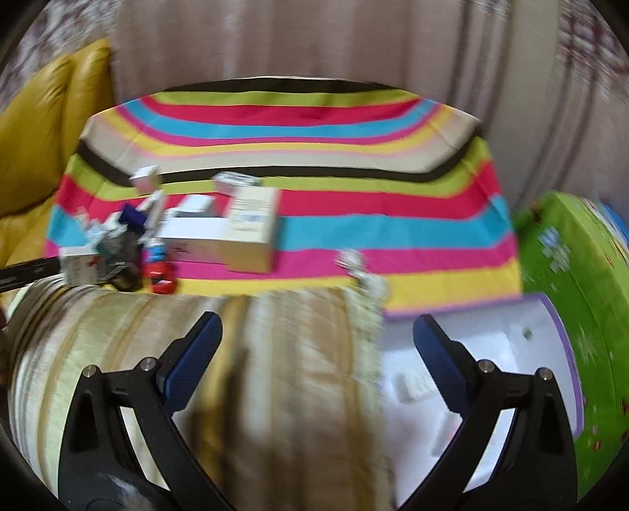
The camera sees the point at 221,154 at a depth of 46.9 cm.
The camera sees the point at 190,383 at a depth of 7.1 cm.
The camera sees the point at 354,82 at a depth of 55.9 cm.
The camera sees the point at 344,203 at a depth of 35.9 cm.
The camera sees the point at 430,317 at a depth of 10.1 cm.
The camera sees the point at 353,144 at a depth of 53.5 cm.
